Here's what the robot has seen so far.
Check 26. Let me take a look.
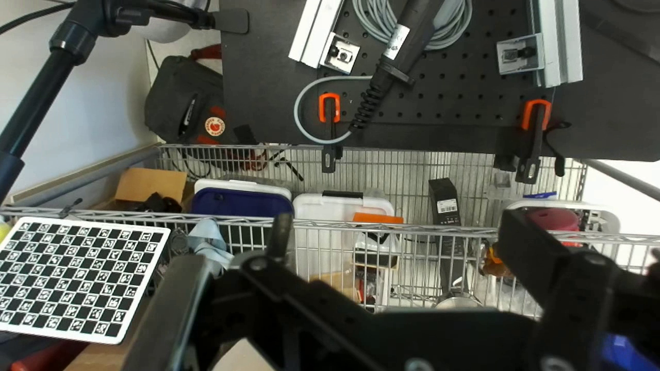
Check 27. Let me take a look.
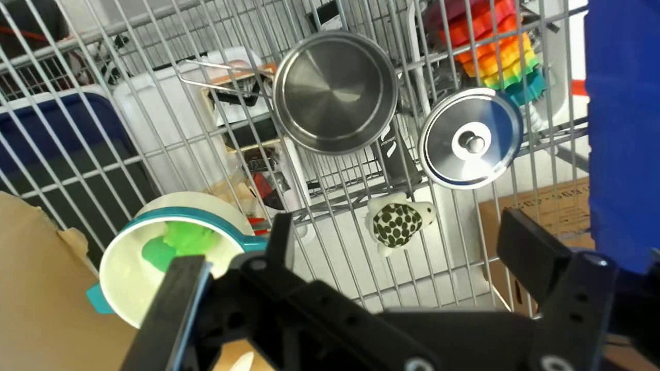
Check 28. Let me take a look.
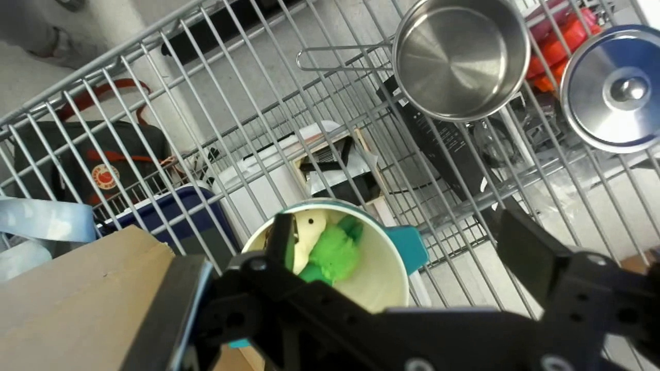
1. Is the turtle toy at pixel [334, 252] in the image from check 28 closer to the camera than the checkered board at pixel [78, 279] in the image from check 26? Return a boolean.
true
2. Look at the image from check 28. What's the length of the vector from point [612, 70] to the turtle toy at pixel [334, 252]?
26.4 centimeters
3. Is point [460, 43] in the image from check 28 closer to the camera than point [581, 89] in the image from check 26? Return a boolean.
true
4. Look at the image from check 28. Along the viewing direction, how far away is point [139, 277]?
29.6 centimeters
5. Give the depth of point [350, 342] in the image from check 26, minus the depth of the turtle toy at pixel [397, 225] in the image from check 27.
-28.1 centimeters
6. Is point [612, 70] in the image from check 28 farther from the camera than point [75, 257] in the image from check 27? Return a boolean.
false
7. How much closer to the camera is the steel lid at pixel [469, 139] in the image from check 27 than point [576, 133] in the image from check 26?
16.0 centimeters
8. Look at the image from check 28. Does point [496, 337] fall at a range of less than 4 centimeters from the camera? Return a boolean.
false
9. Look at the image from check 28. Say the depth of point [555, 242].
13.0 centimeters
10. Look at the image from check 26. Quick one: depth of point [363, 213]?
107.2 centimeters
